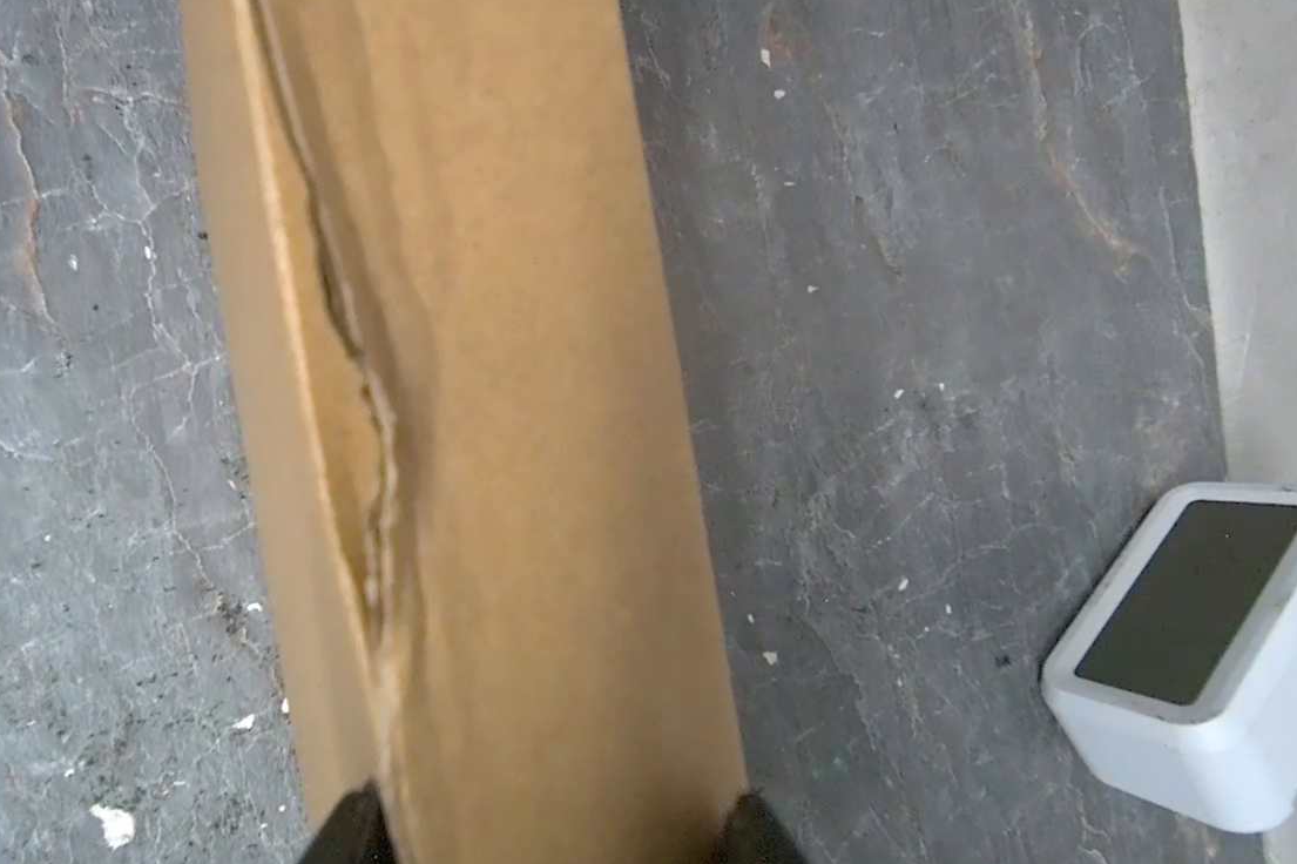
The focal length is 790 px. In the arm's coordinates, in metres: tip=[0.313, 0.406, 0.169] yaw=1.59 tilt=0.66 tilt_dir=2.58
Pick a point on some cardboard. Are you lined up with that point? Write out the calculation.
Cardboard: at (413, 110)
Going straight down, the gripper lands at: (545, 832)
Error right in the picture ≈ -0.020 m
Error up in the picture ≈ 0.075 m
Picture right, in the arm's axes = (cos(yaw), sin(yaw)) = (cos(1.59), sin(1.59)) = (-0.019, 1.000)
Picture up, in the arm's axes = (-sin(yaw), cos(yaw)) = (-1.000, -0.019)
Move = error right × picture right + error up × picture up = -0.020 × (-0.019, 1.000) + 0.075 × (-1.000, -0.019) = (-0.075, -0.021) m
New position = tip + move = (0.313, 0.406) + (-0.075, -0.021) = (0.238, 0.385) m
Length of the move = √((-0.075)² + (-0.021)²) = 0.078 m
Lined up (within 0.02 m)? 0.078 ≥ 0.02, so no
